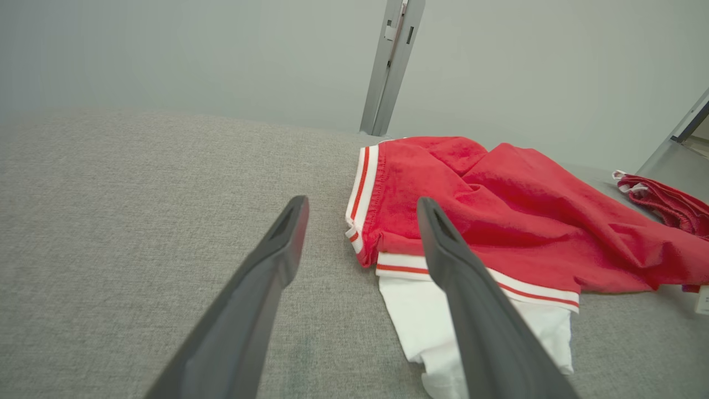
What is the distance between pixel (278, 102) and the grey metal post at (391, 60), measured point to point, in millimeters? Looks like 281 millimeters.
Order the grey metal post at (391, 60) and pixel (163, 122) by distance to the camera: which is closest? pixel (163, 122)
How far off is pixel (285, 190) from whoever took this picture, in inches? I'd estimate 9.7 inches.
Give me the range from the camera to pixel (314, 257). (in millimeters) About 194 millimeters from the camera.
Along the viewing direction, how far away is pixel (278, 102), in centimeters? Somewhere near 64.2 centimeters.
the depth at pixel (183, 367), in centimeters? 5.1 centimeters from the camera.
